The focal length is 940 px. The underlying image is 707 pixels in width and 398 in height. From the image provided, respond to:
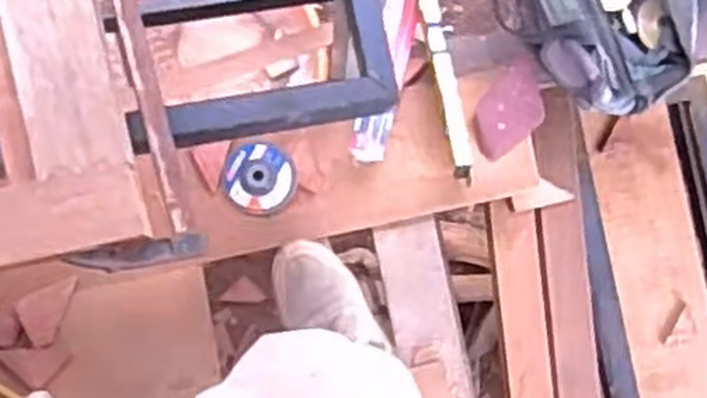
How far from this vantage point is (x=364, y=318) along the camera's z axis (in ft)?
4.009

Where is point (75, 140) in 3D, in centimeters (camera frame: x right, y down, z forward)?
(-21.7, -4.5, 79.9)

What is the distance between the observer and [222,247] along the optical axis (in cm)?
130.4

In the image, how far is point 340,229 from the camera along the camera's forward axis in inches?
51.58

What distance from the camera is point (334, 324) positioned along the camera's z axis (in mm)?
1223

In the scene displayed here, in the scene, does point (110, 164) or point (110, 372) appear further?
point (110, 372)

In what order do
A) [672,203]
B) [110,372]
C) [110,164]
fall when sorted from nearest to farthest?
[110,164]
[110,372]
[672,203]

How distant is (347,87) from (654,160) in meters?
0.816

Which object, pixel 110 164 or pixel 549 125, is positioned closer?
pixel 110 164

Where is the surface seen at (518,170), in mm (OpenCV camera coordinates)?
(234, -42, 1324)

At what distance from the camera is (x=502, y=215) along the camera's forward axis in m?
1.397

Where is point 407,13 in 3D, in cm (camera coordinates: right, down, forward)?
(7.9, -26.2, 134.5)

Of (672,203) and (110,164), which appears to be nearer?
(110,164)

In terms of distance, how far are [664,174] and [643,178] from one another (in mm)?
38

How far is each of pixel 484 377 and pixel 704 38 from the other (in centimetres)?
87.3

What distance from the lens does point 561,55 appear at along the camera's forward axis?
1283mm

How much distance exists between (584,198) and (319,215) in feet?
1.406

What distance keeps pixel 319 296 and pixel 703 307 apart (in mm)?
724

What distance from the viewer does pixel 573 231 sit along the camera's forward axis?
55.49 inches

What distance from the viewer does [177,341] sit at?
4.332 ft

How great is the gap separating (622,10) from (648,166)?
13.20 inches

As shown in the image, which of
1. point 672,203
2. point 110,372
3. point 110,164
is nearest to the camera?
point 110,164

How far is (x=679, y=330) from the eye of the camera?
154.0cm
